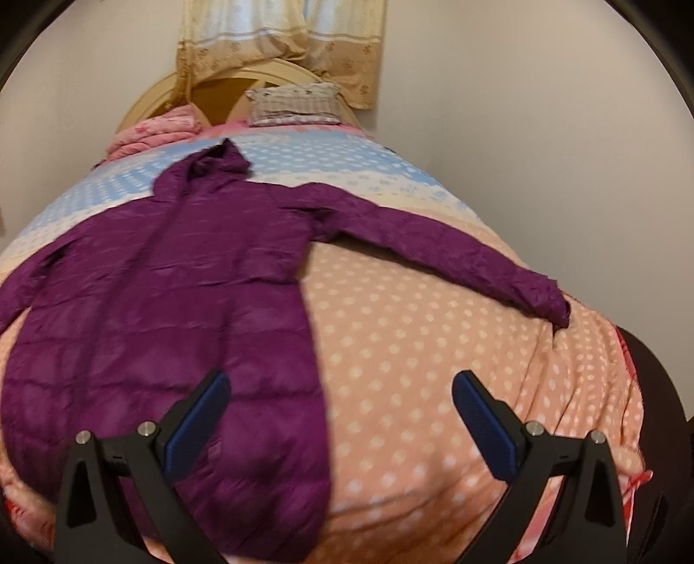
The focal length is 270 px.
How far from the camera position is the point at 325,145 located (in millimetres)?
813

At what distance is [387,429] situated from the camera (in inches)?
6.26

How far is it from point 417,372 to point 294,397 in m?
0.096

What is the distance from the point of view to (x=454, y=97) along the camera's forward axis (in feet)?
4.039

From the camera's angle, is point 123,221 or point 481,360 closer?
point 481,360

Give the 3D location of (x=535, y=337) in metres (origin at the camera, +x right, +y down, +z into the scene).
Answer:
(0.214, 0.047, 0.224)

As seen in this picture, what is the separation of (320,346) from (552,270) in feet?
4.076

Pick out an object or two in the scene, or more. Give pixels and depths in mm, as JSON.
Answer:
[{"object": "bare dotted bedspread", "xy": [412, 347], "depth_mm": 211}]

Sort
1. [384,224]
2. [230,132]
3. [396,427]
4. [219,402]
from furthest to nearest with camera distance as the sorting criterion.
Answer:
[230,132]
[384,224]
[396,427]
[219,402]

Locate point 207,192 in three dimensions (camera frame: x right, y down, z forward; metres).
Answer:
(-0.243, -0.186, 0.415)

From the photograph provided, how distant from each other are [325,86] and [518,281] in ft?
5.628

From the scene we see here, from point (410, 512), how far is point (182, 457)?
143mm

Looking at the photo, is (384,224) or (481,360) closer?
(481,360)

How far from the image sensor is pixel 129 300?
8.02 inches

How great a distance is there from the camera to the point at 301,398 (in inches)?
6.51

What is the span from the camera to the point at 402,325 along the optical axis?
230 millimetres

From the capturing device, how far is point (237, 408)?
0.152 meters

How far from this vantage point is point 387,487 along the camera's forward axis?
0.425 feet
